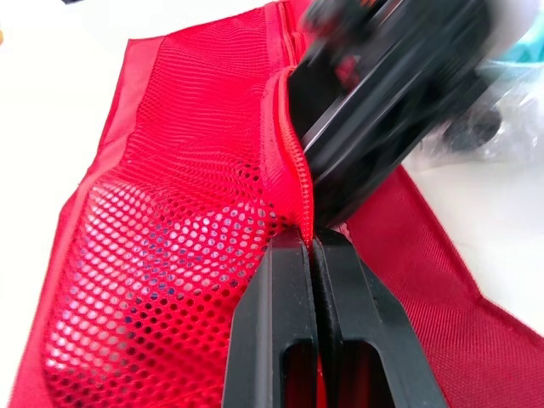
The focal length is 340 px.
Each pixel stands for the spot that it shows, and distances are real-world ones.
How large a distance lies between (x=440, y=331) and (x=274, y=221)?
0.073 metres

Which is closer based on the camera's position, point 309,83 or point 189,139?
point 309,83

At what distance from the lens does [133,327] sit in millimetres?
102

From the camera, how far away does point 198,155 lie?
0.149 metres

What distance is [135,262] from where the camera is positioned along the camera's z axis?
0.113 meters

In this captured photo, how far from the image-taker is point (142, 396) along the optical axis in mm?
93

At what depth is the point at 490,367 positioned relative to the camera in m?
0.110

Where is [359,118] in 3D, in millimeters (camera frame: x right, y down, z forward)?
(25, -25, 95)

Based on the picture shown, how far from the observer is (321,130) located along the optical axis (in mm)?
99

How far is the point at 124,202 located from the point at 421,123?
0.112 meters

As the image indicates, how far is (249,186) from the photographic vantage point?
0.116 meters

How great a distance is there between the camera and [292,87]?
0.113 meters

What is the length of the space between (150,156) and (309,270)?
12.0cm

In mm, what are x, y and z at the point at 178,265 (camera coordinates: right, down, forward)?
(-31, 20, 109)

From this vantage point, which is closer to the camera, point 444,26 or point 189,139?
point 444,26

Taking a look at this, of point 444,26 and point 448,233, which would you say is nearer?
point 444,26

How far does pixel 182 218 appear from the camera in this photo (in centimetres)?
11.9

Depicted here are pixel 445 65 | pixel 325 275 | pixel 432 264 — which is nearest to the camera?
pixel 325 275

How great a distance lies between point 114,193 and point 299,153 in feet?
0.280

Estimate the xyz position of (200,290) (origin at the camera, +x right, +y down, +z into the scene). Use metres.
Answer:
(-0.023, 0.026, 0.103)

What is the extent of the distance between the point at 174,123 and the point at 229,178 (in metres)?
0.075

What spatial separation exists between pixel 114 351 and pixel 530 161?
0.193 m

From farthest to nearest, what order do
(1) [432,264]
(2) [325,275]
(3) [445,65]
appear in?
(1) [432,264], (3) [445,65], (2) [325,275]
